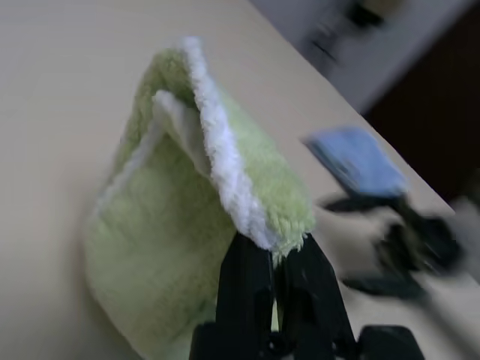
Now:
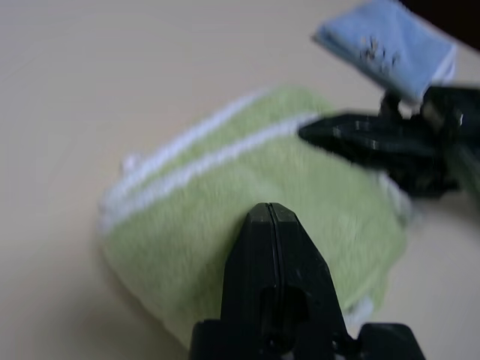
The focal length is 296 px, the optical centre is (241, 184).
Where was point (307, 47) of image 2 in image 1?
[298, 148]
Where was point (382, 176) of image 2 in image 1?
hidden
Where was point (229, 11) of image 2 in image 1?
[245, 103]
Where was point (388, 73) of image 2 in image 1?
[351, 186]
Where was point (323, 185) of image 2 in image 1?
hidden
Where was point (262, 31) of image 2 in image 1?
[266, 126]
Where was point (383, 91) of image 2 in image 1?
[346, 197]
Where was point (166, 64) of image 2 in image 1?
hidden
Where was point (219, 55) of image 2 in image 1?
hidden
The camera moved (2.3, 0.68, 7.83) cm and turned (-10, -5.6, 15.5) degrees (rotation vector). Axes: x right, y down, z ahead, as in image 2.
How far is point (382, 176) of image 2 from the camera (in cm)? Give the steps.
In image 1: hidden, so can't triangulate
Estimated depth ≈ 18.8 cm
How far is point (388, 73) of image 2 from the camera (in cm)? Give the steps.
In image 1: (351, 186)
Lens distortion: small
Without the rotation = (351, 186) rotated by (10, 5.6, -15.5) degrees = (377, 98)
Parallax in y = 98 − 73 = 25 px
Pixels from centre = 98 − 184 = -86 px
Depth = (focal length × move down − pixels from centre × move ahead) / parallax = (296 × 0.68 − (-86) × 7.83) / 25 = (201.28 − (-673.38)) / 25 = 874.66 / 25 = 35.0 cm
